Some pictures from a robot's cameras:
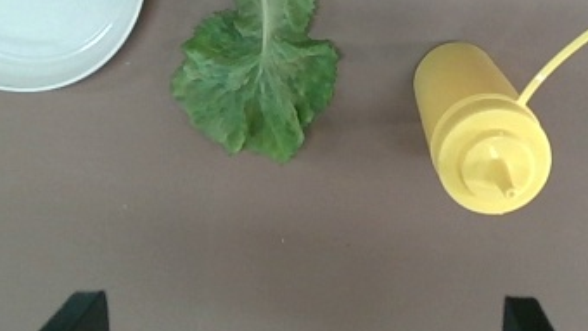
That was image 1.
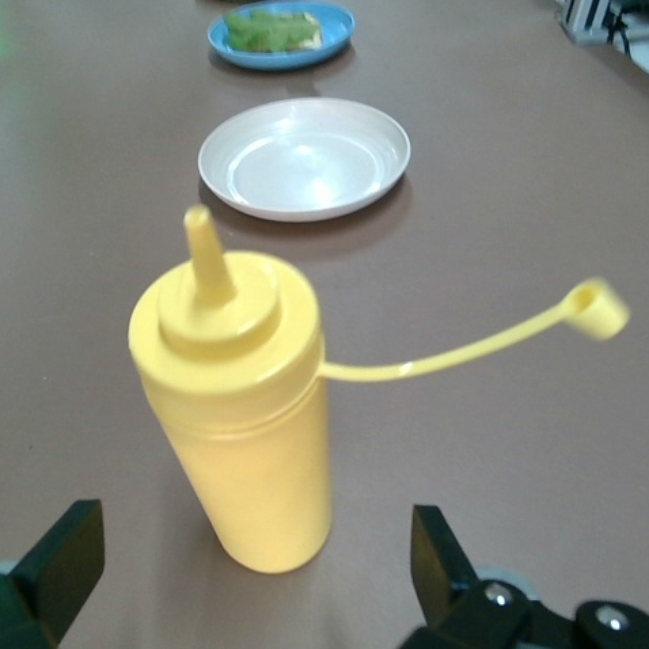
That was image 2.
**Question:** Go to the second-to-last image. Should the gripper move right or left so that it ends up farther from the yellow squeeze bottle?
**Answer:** left

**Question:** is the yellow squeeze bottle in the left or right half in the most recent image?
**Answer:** left

